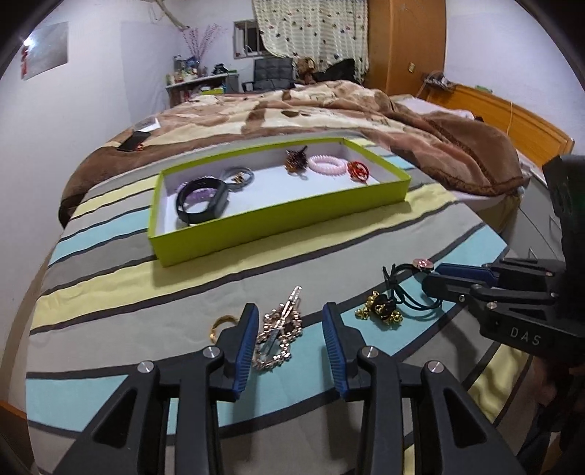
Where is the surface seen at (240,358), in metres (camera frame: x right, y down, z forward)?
(-0.018, 0.040, 0.076)

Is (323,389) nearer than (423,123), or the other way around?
(323,389)

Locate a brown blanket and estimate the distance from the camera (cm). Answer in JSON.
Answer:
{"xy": [329, 109], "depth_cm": 92.7}

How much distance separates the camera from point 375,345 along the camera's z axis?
0.129 metres

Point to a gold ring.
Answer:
[221,321]

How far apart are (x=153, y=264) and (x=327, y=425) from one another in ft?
0.602

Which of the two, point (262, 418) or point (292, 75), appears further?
point (292, 75)

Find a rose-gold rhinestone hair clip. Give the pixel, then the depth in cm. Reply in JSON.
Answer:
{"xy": [277, 335], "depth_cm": 13.5}

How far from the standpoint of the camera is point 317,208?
0.198m

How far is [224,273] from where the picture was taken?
0.170 meters

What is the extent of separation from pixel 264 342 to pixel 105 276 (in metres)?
0.167

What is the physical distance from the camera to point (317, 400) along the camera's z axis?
0.346 ft

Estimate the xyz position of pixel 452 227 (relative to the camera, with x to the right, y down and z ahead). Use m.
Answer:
(0.194, -0.028, 0.215)

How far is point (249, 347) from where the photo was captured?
0.299 ft

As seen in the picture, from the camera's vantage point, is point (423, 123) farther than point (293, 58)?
No

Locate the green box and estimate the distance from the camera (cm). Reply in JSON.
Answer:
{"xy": [281, 219], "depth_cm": 19.0}

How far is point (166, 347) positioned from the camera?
12.5 cm

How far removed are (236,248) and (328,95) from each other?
4.307 ft

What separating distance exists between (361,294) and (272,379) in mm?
87

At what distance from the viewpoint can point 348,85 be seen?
1122 millimetres

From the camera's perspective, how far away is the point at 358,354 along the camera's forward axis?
75 mm
